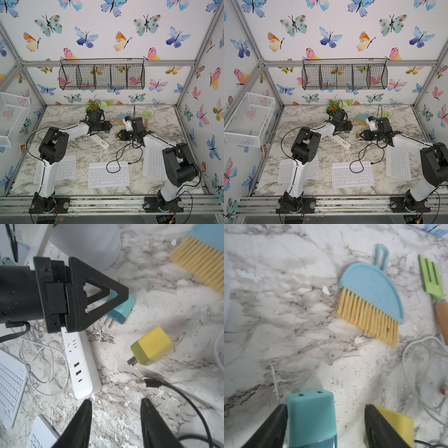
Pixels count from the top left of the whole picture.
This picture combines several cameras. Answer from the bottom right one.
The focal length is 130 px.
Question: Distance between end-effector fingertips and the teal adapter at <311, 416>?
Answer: 0.5 inches

